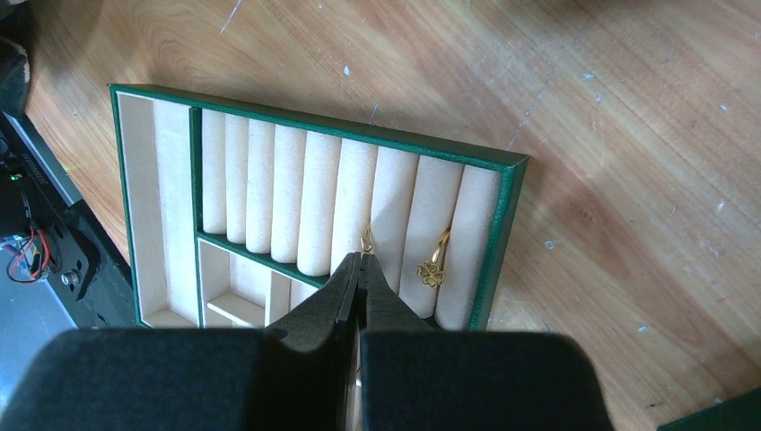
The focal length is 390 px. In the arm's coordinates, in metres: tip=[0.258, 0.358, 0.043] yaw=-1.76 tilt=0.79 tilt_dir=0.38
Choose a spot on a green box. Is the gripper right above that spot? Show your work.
Green box: pixel (498, 161)
Spot straight below the gripper: (390, 247)
Offset right in the picture ≈ 0.048 m
Offset up in the picture ≈ 0.042 m
Picture right, in the arm's axes = (cos(yaw), sin(yaw)) = (cos(-1.76), sin(-1.76)) = (-0.188, -0.982)
Picture up, in the arm's axes = (-sin(yaw), cos(yaw)) = (0.982, -0.188)
Move = offset right × picture right + offset up × picture up = 0.048 × (-0.188, -0.982) + 0.042 × (0.982, -0.188) = (0.032, -0.055) m
Goal = tip + move = (0.258, 0.358) + (0.032, -0.055) = (0.290, 0.303) m
Length of the move = √(0.032² + (-0.055)²) = 0.064 m
Lined up (within 0.02 m)? 0.064 ≥ 0.02, so no
